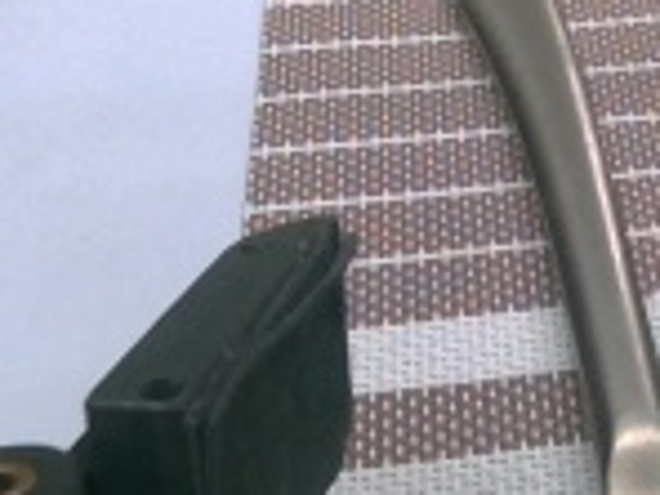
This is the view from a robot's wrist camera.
| distance from camera to the striped placemat at column 412, row 109 (centimetres) | 17 |
| range delta point column 118, row 118 minus point column 541, row 385 (centimetres) | 5 |
| lens-to-metal utensil at column 590, row 202 distance (centimetres) | 15 |
| point column 15, row 274 distance from viewpoint (centimetres) | 17 |
| point column 24, row 399 distance from viewpoint (centimetres) | 15 |
| depth reading for point column 599, row 354 (centimetres) | 13 |
| point column 118, row 118 to the metal utensil at column 590, row 202 straight line (centimetres) | 9 |
